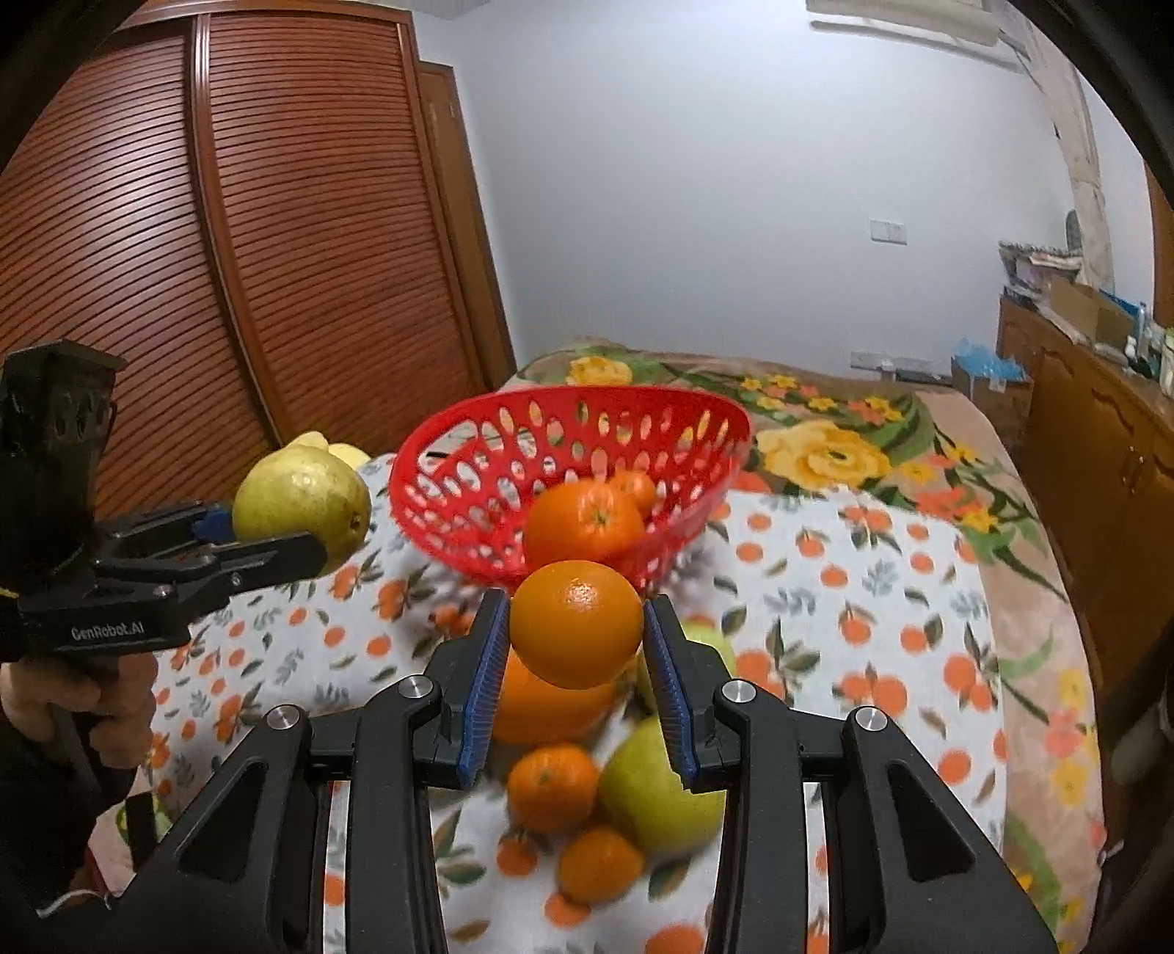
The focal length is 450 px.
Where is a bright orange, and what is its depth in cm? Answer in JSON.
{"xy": [585, 518], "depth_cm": 25.2}
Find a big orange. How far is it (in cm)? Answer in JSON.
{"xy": [536, 713], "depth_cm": 17.8}
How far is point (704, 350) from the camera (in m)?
2.094
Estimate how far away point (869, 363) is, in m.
1.729
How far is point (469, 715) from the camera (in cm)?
7.4
